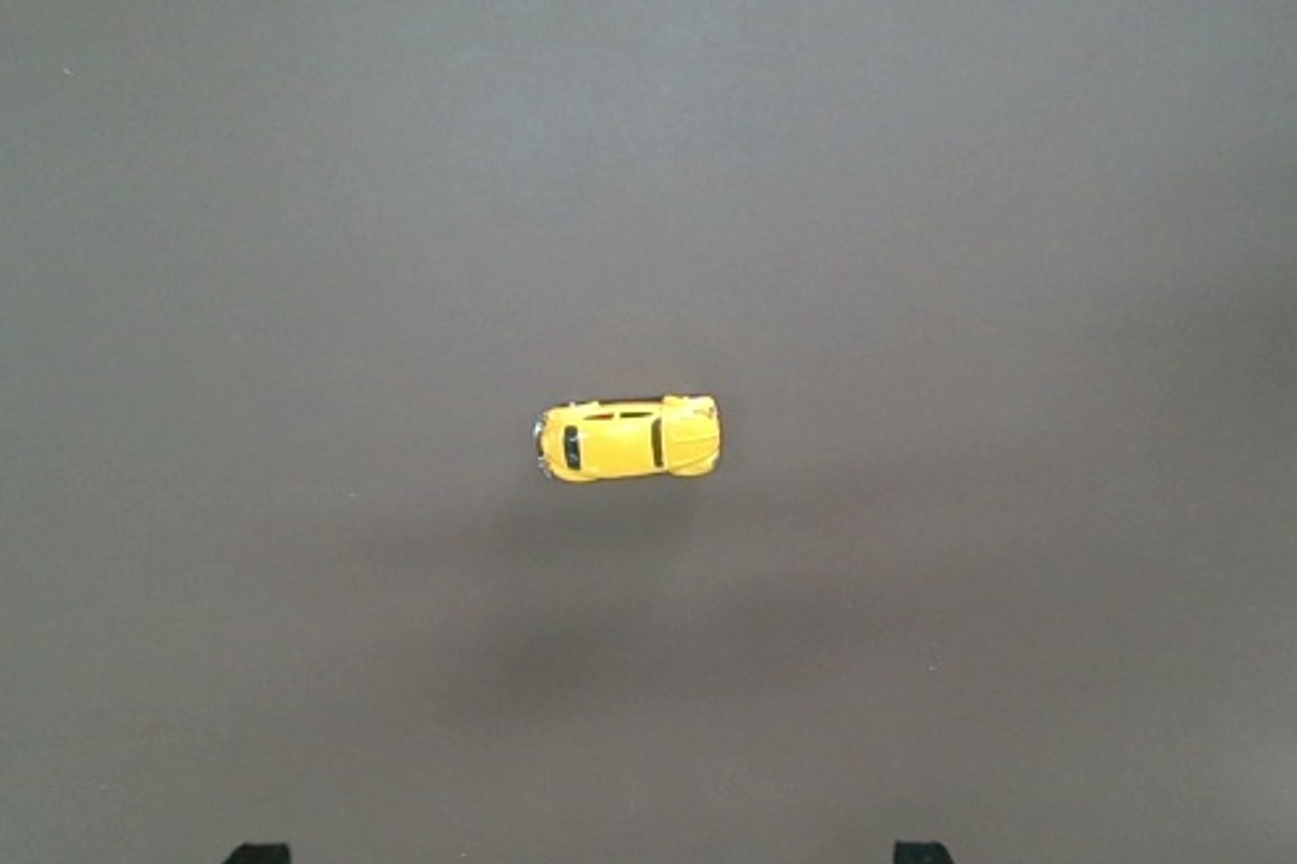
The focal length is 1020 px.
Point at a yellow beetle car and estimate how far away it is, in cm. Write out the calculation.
Pixel: (589, 442)
Edges: (537, 443), (720, 434)
Size in pixels = √((720 − 537)² + (443 − 434)²) = 183 px
Physical size ≈ 10.8 cm
Depth = focal length × physical size / size in pixels = 1020 × 10.8 / 183 = 60.2 cm
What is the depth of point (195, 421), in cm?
61.6
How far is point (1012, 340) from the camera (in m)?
0.614
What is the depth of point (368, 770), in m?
0.668
